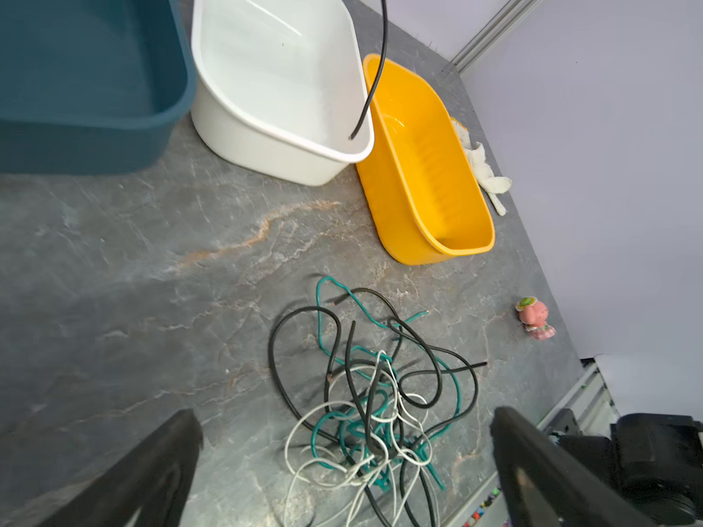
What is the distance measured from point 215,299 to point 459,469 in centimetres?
28.2

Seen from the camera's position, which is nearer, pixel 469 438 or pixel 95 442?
pixel 95 442

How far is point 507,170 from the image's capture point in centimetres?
71.9

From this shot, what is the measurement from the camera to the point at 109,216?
188 millimetres

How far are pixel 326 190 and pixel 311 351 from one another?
16.0 centimetres

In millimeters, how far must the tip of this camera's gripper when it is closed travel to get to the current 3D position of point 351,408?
166

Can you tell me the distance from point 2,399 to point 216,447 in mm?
107

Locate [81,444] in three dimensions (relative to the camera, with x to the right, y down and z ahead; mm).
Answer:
(-140, 88, 149)

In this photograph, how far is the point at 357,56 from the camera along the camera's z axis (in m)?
0.319

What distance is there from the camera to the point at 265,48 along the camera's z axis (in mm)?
329

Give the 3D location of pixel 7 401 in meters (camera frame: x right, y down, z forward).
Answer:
(-0.168, 0.063, 0.138)

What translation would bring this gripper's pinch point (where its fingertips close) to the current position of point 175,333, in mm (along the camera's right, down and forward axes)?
(-111, -7, 96)

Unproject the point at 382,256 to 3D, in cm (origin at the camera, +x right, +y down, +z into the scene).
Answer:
(3.5, -0.8, 34.0)

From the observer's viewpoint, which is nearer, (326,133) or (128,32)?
(128,32)

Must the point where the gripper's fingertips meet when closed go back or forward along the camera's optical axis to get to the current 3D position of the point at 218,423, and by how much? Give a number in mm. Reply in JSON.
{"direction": "forward", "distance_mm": 94}

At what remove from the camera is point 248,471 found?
0.627 feet

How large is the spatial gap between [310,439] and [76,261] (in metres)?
0.188

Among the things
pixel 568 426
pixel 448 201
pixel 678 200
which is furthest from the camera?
pixel 678 200

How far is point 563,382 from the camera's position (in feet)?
1.681

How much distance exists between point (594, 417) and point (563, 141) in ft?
1.650

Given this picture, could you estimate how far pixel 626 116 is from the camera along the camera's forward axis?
569 millimetres

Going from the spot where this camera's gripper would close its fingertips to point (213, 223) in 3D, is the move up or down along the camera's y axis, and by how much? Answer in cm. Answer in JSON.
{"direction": "up", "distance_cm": 8.0}

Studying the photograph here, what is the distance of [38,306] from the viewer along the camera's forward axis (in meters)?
0.155

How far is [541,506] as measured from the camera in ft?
0.259

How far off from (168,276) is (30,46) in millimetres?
170

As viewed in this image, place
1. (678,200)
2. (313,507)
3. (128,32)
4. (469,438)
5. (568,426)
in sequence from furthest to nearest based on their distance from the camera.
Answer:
(678,200) → (568,426) → (469,438) → (128,32) → (313,507)
